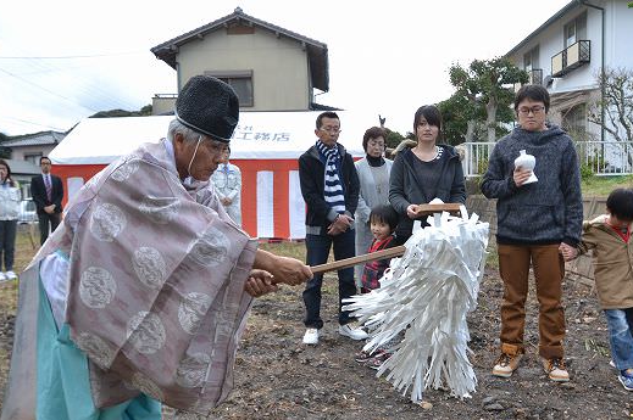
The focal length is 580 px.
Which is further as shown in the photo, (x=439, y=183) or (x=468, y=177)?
(x=468, y=177)

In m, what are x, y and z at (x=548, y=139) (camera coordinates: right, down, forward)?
(1.46, -0.45, 3.57)

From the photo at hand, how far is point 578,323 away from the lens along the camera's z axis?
196 inches

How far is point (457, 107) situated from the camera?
56.1 feet

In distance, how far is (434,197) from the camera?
3.84 m

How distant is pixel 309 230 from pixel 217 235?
7.76 feet

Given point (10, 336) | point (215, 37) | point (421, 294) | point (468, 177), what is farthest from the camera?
point (215, 37)

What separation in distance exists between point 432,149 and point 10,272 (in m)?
6.44

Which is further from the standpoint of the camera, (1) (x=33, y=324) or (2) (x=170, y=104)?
(2) (x=170, y=104)

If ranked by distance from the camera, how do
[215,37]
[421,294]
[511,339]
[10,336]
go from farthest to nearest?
[215,37], [10,336], [511,339], [421,294]

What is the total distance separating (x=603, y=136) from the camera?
1428 centimetres

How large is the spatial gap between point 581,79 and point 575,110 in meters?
1.00

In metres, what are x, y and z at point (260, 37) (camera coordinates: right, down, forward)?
(-1.86, -5.81, 19.72)

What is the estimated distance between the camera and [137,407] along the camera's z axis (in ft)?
8.04

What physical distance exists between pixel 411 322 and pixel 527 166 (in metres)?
1.20

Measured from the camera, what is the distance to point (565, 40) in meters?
19.5

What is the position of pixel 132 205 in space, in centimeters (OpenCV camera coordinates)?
(-65, -2, 208)

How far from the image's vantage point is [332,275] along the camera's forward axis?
7582 millimetres

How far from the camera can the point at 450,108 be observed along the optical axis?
1741cm

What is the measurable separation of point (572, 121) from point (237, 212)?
1572 cm

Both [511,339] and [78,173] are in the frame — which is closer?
[511,339]

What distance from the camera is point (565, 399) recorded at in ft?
10.5

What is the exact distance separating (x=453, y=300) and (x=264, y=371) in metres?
1.51
